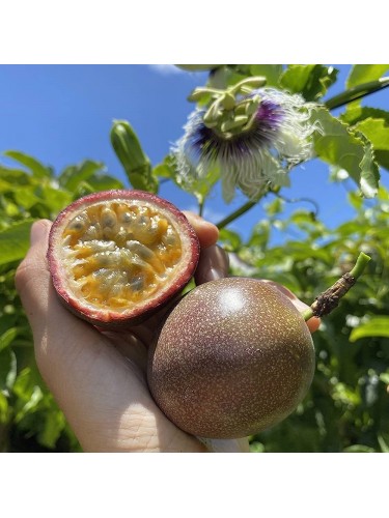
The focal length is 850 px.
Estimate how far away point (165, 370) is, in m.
0.306
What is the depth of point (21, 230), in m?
0.374
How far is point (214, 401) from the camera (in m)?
0.295
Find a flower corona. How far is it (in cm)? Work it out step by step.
Position in the image: (246, 142)
Edge pixels: (175, 164), (309, 121)
Apparent span = sqrt((309 - 175)^2 + (164 - 121)^2) = 141 px
Physical span ≈ 6.2 cm
Distance from the camera = focal length * physical span / apparent span = 850 * 6.2 / 141 = 37.4 cm
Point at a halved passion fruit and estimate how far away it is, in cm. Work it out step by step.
Position in the image: (120, 256)
Edge pixels: (51, 274), (196, 235)
Apparent span = sqrt((196 - 51)^2 + (274 - 235)^2) = 150 px
Physical span ≈ 6.1 cm
Distance from the camera = focal length * physical span / apparent span = 850 * 6.1 / 150 = 34.6 cm
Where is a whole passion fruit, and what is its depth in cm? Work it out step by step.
Position in the image: (230, 358)
Edge pixels: (164, 412), (295, 309)
Apparent span = sqrt((295 - 164)^2 + (412 - 309)^2) = 167 px
Physical span ≈ 5.9 cm
Distance from the camera = focal length * physical span / apparent span = 850 * 5.9 / 167 = 30.0 cm
